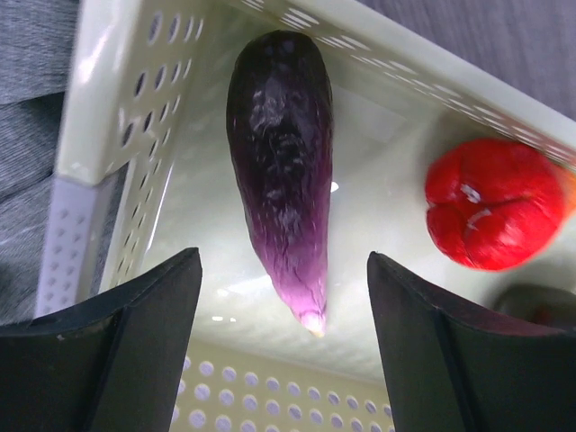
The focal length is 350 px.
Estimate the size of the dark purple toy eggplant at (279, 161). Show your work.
Actual size ≈ 11.5 cm
Edge pixels: (279, 31), (279, 295)
Apparent size = 295 − 31 = 264 px
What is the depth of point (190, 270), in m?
0.133
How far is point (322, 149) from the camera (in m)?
0.134
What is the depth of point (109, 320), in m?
0.075
